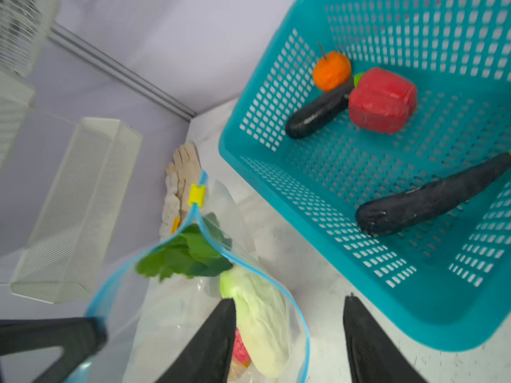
Input: Would a gripper nudging the dark eggplant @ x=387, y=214 straight to the image's closest side edge push it left or right?
Output: Right.
Input: If a hook dragged the dark eggplant horizontally until it lined up with the picture's centre, would it move left or right?
Output: Left.
